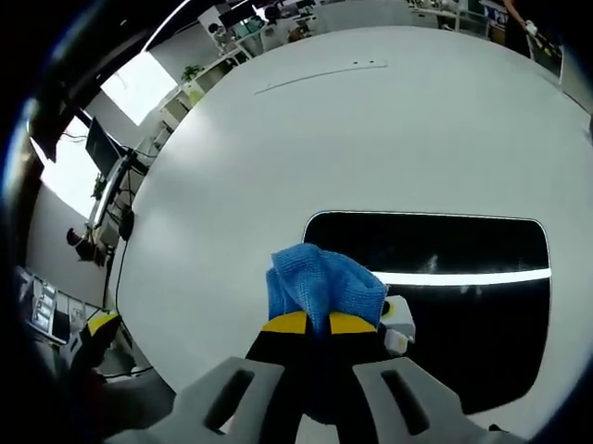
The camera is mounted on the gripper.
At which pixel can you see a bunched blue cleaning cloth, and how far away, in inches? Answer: (322,285), 4.2 inches
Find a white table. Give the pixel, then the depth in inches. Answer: (279,139), 9.6 inches
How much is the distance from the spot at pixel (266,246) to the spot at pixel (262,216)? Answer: Somewhere around 1.3 inches.
